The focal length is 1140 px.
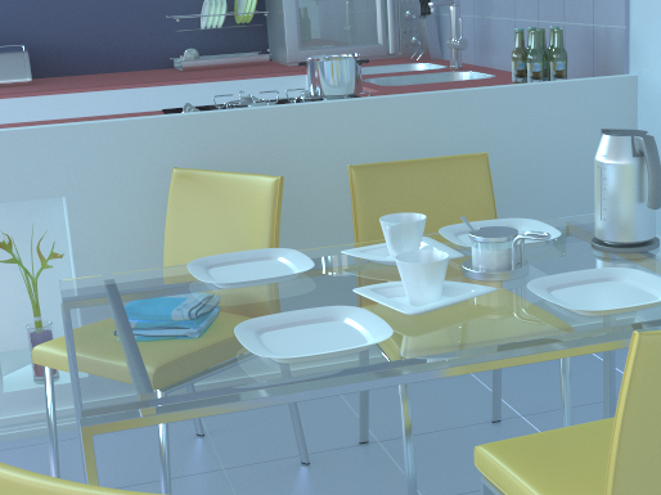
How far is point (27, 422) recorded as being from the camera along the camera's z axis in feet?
9.86

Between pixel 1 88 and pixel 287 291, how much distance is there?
2.93 meters

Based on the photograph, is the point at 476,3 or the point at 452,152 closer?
the point at 452,152

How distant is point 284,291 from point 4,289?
4.90 feet

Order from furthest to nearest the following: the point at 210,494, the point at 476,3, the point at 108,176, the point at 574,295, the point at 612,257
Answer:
the point at 476,3, the point at 108,176, the point at 210,494, the point at 612,257, the point at 574,295

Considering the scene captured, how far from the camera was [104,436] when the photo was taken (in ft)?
9.81

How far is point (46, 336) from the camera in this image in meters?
3.00

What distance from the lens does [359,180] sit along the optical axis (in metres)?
2.65

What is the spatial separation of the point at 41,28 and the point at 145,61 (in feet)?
1.48

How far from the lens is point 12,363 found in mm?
3219

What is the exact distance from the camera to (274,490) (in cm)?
260

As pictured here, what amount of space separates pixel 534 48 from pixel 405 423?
4.74 ft

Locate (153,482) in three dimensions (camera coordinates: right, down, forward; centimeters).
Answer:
(-41, 55, 269)

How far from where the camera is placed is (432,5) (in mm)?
4074

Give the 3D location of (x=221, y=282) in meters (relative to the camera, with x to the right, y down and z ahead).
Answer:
(-0.20, 0.06, 2.12)

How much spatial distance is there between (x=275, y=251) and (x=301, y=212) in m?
0.83

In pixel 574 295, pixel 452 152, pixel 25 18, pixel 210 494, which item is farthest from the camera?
pixel 25 18

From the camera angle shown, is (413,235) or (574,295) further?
(413,235)

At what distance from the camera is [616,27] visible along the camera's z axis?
332 cm

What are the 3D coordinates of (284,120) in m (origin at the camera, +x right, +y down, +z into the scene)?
(-0.12, -0.34, 3.03)

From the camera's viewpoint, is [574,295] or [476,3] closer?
[574,295]

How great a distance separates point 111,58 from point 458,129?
2.33 meters

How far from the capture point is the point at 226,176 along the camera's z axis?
2.68 meters
